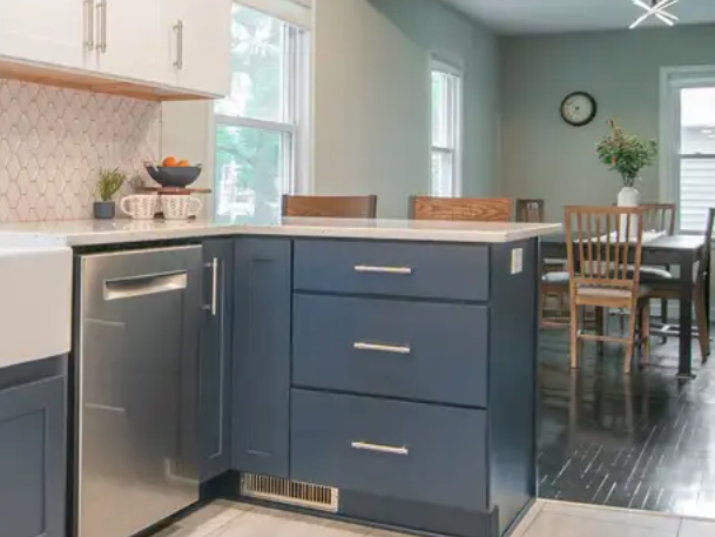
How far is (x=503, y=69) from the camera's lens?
937 cm

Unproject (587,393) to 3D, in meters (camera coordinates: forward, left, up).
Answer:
(5.43, -1.14, -0.62)

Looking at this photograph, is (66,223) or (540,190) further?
(540,190)

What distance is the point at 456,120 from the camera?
316 inches

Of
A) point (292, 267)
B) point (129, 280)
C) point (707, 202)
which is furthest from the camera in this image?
point (707, 202)

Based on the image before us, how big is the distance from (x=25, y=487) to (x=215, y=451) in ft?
3.02

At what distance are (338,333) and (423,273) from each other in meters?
0.33

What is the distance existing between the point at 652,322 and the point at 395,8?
3.43 m

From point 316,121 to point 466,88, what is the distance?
3075 millimetres

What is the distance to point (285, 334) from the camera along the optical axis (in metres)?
3.18

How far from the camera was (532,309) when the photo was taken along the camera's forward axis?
138 inches

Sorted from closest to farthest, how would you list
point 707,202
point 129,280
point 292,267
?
point 129,280, point 292,267, point 707,202

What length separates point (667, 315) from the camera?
325 inches

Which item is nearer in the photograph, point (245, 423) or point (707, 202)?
point (245, 423)

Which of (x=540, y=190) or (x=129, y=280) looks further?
(x=540, y=190)

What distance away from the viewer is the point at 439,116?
7827 mm

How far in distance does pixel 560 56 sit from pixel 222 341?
22.4 feet

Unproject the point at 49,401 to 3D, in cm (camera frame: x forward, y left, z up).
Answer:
(239, 75, -32)

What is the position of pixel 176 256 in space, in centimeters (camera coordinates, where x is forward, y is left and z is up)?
(289, 53, 4)

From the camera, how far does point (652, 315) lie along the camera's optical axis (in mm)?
8648

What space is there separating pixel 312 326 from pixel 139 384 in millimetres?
623

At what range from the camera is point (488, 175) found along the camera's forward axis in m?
9.18

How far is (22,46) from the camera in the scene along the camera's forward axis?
270cm
